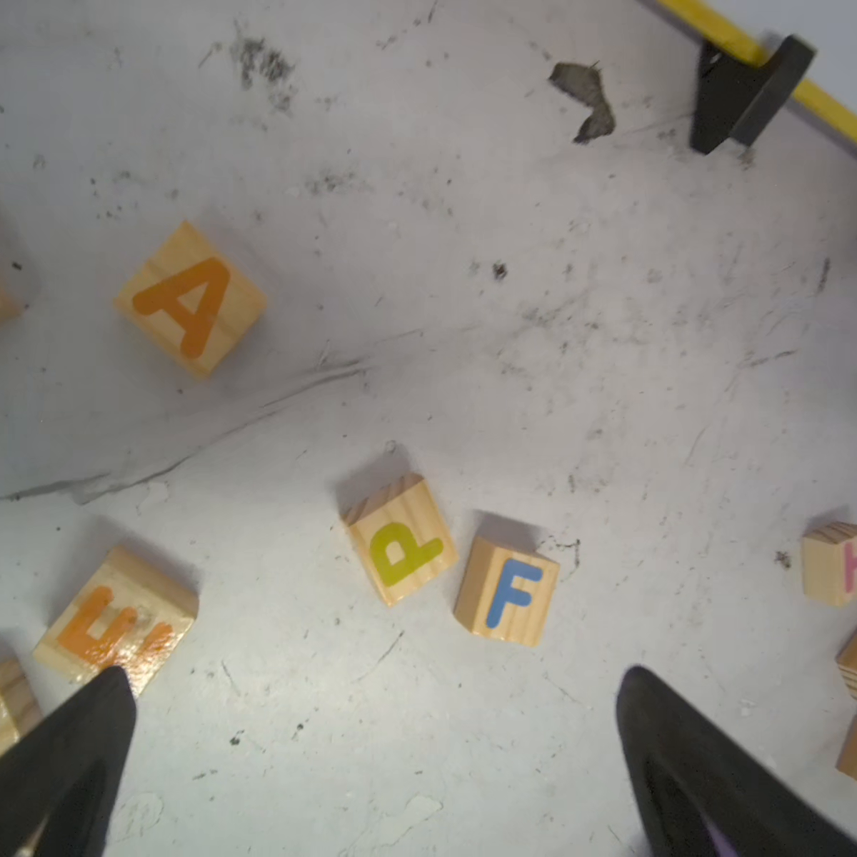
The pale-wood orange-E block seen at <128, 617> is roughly 2.9 cm across.
